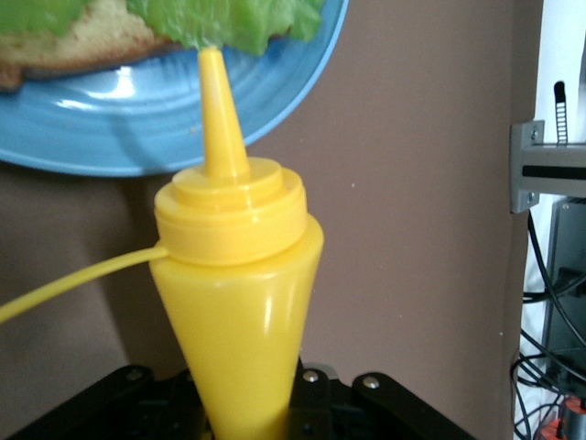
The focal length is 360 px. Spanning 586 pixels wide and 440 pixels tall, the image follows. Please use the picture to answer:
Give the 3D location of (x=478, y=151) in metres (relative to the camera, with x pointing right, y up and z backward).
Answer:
(0.148, 0.056, -0.285)

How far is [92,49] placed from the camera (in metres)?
0.113

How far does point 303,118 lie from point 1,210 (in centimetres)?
13.6

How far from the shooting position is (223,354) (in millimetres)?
88

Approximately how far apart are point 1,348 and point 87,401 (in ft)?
0.215

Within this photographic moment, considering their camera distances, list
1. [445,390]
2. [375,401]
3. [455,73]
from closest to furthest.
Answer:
[375,401] < [455,73] < [445,390]

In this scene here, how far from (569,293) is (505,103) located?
0.818 ft

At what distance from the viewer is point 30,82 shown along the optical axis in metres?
0.119

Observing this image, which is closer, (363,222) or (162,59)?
(162,59)

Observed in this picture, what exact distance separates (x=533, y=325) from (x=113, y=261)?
0.485 metres

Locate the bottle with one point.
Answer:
(243, 302)

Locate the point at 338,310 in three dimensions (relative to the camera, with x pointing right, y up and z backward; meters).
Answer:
(0.027, -0.057, -0.226)

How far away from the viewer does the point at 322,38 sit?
0.516 ft

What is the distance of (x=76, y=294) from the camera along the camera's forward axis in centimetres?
14.2

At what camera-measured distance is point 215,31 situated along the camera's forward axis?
0.423 ft

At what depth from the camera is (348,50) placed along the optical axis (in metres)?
0.198

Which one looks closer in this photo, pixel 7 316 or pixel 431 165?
pixel 7 316

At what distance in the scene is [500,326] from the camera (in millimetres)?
358
